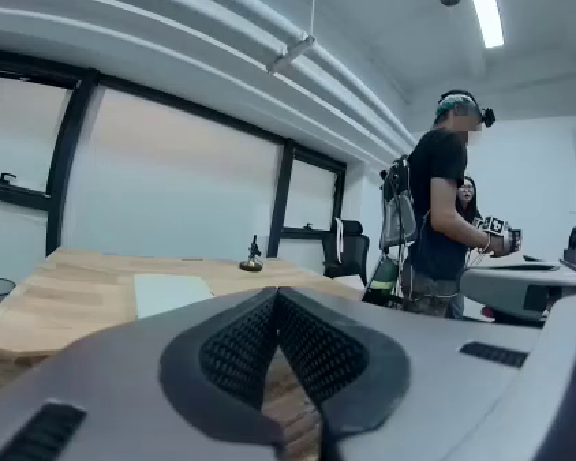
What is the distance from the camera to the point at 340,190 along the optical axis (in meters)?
2.268

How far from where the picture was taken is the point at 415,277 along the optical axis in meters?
0.748

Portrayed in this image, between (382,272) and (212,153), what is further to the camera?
(212,153)

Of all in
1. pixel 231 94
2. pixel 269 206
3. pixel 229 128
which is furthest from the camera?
pixel 269 206

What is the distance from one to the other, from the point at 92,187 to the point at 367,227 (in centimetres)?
243.9

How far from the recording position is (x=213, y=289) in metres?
0.795

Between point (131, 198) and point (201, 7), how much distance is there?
1.176 meters

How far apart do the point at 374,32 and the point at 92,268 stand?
9.627 feet

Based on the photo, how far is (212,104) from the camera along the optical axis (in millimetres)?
1193

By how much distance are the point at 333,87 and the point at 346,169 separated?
115.3cm

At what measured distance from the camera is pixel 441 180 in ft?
2.071

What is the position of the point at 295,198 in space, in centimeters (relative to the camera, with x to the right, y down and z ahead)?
(7.3, -30.2, 193.7)

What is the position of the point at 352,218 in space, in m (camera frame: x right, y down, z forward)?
(0.694, -0.113, 2.178)

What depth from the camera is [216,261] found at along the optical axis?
1.161 metres

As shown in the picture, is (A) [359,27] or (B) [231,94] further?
(A) [359,27]

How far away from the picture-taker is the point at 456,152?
0.598 metres

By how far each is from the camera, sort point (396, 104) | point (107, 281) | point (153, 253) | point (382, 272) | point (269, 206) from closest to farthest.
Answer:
point (107, 281), point (382, 272), point (153, 253), point (269, 206), point (396, 104)

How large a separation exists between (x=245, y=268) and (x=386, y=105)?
2.485 meters

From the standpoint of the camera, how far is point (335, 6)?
1230 mm

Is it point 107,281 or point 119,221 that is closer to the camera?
point 107,281

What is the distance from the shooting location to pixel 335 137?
174.6 cm

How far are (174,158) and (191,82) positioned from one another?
1.745 feet

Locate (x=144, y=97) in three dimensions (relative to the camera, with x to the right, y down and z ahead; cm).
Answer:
(-95.9, -84.8, 99.6)
